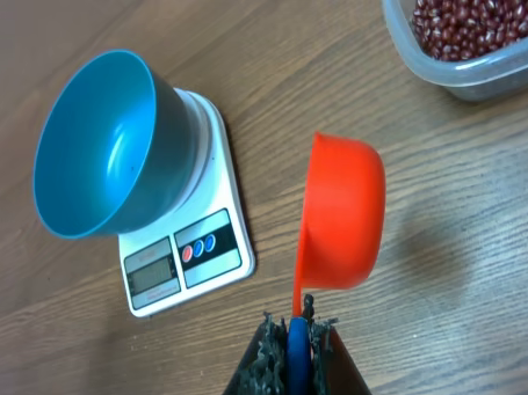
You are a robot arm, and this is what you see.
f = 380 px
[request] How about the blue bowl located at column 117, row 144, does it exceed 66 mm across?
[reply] Yep.
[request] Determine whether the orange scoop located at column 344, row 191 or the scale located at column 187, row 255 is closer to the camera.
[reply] The orange scoop.
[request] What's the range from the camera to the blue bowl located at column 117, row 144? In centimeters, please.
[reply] 38.9 cm.
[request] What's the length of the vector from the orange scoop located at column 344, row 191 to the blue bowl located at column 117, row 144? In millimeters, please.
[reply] 340 mm.
